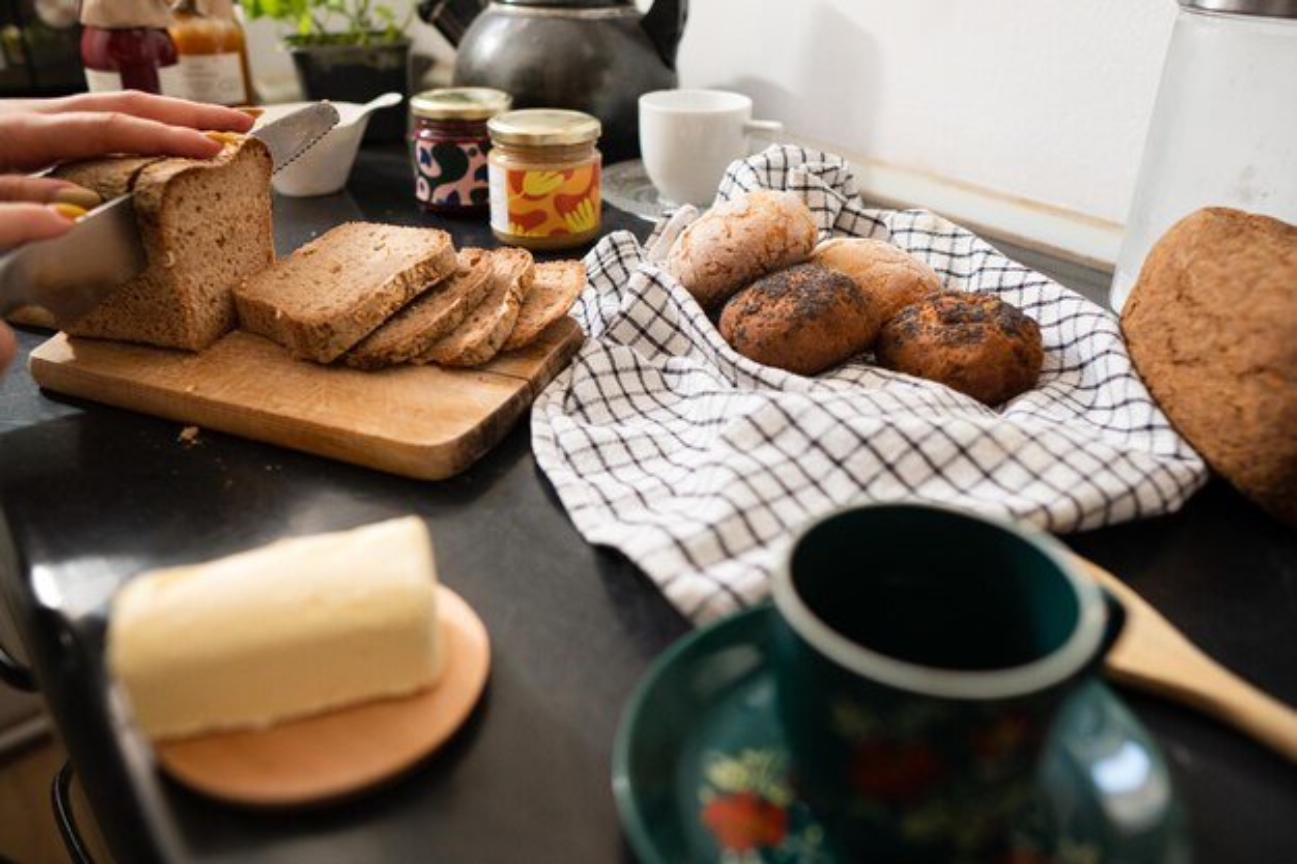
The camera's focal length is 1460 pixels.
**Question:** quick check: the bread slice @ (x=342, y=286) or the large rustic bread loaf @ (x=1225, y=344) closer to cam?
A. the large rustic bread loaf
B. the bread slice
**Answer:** A

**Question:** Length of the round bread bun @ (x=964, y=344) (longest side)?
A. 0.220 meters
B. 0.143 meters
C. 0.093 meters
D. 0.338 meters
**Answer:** C

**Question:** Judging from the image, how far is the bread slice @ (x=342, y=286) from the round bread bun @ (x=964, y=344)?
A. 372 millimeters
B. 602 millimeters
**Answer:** A

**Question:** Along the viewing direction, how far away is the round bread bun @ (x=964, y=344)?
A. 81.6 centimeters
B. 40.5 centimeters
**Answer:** A

